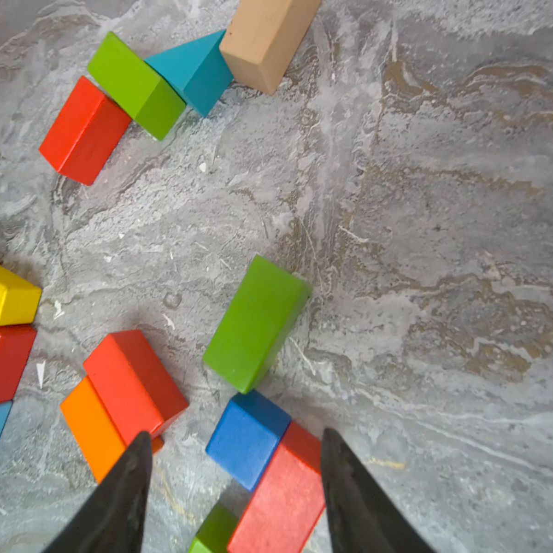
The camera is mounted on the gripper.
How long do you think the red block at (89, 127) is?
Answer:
It measures roughly 5.9 cm.
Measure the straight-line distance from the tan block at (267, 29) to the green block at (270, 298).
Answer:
Estimated: 13.3 cm.
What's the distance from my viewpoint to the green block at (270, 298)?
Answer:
Roughly 15.5 cm from the viewpoint.
